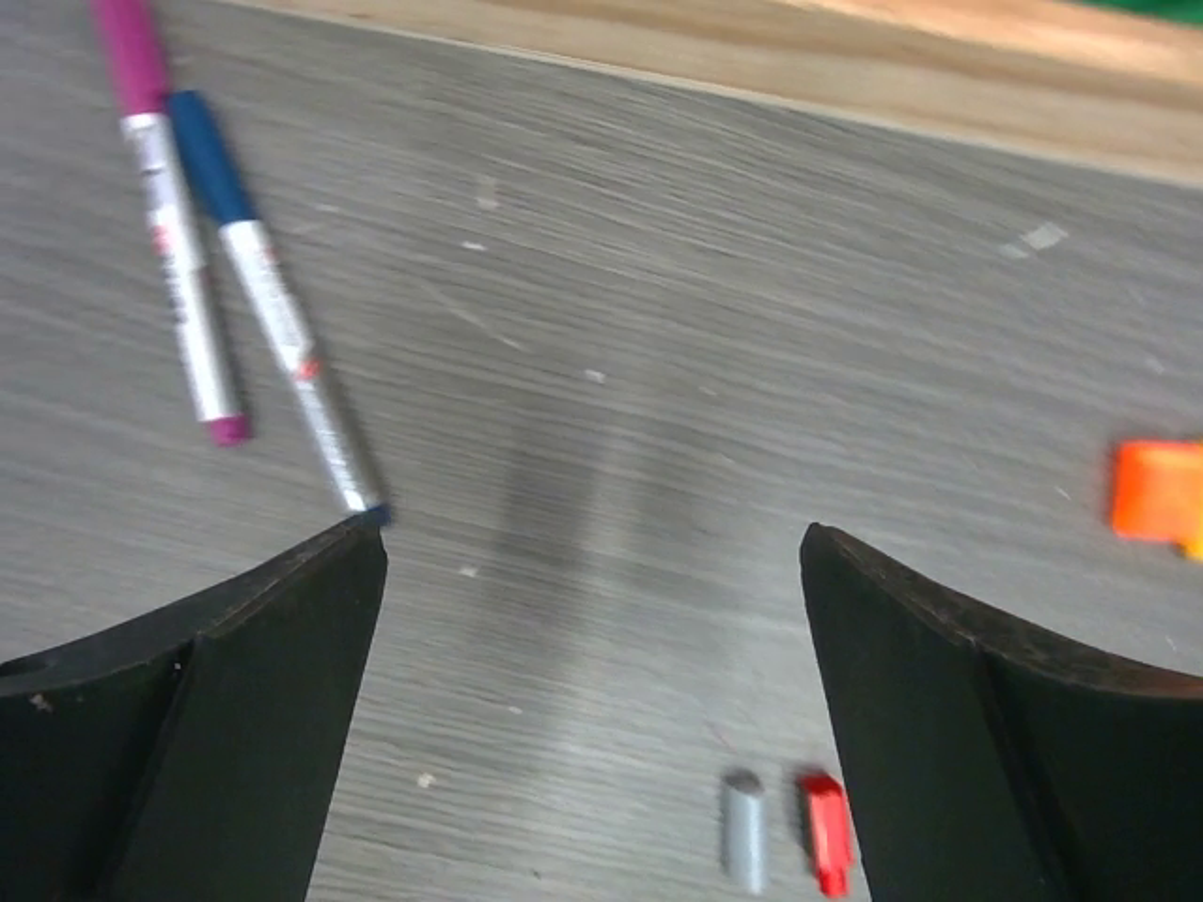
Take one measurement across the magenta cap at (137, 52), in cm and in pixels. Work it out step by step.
Actual size ≈ 1.5 cm
Endpoints: (109, 61), (158, 47)
Size in the image = √((158 - 109)² + (61 - 47)²) = 51 px
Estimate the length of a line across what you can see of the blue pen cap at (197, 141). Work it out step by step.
Actual size ≈ 4.2 cm
Endpoints: (176, 93), (233, 220)
Size in the image = √((233 - 176)² + (220 - 93)²) = 139 px
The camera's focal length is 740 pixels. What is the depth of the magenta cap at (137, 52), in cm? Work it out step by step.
Depth = focal length × actual size / size in the image = 740 × 1.5 / 51 = 21.8 cm
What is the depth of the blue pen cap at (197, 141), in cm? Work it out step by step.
Depth = focal length × actual size / size in the image = 740 × 4.2 / 139 = 22.4 cm
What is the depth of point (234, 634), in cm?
8.8
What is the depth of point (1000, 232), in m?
0.250
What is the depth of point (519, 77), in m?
0.234
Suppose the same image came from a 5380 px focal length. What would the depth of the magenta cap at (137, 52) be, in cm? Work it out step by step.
Depth = focal length × actual size / size in the image = 5380 × 1.5 / 51 = 158.2 cm
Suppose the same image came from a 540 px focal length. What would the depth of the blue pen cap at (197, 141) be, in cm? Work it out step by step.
Depth = focal length × actual size / size in the image = 540 × 4.2 / 139 = 16.3 cm
